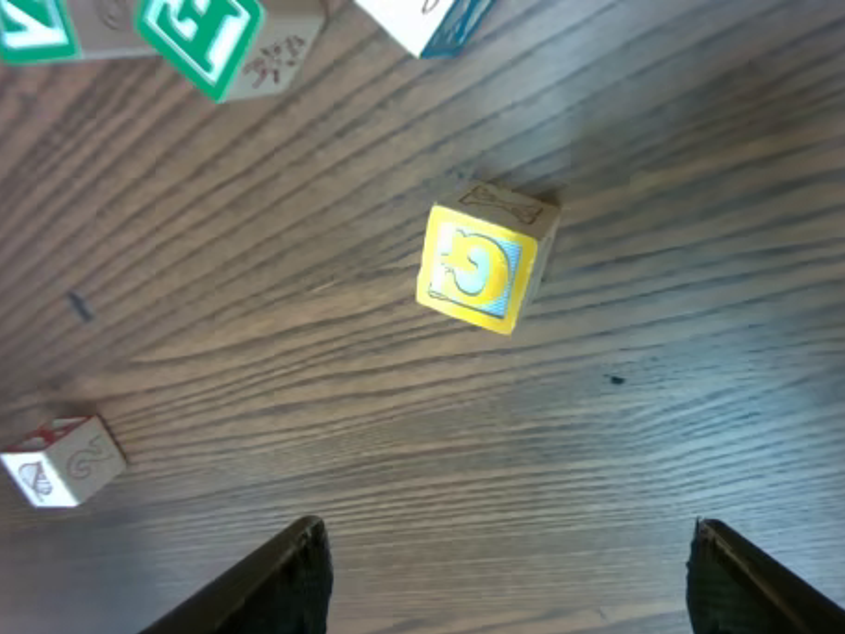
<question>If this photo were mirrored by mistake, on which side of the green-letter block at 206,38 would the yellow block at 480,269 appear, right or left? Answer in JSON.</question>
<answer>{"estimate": "left"}</answer>
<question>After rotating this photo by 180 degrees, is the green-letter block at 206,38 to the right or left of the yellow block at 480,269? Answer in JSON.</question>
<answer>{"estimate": "right"}</answer>
